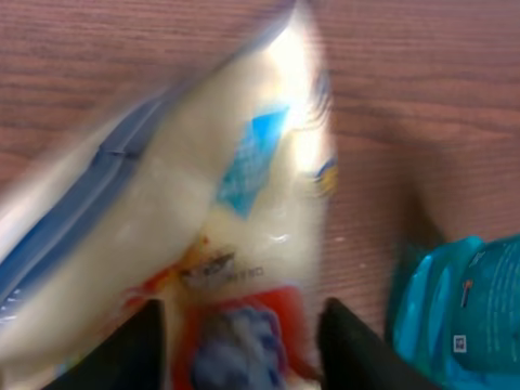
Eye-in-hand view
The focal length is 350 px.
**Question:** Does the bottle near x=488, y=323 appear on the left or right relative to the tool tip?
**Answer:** right

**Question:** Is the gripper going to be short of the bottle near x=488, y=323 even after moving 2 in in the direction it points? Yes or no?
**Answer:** no

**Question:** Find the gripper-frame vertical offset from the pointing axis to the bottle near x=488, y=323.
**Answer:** down by 1.0 in

